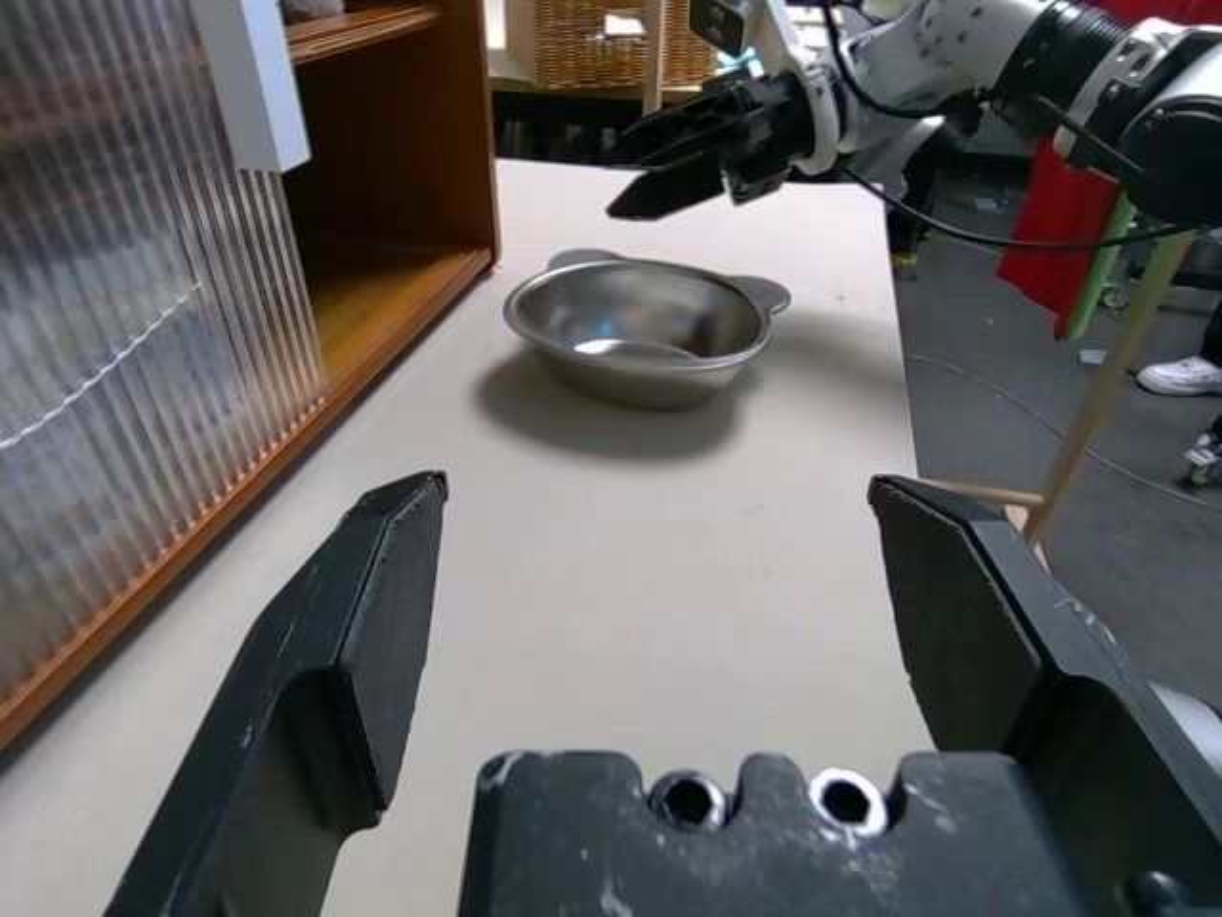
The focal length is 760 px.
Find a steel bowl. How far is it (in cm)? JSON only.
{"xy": [638, 325], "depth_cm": 44.6}
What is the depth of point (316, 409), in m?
0.351
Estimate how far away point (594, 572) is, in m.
0.295
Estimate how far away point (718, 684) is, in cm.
25.2
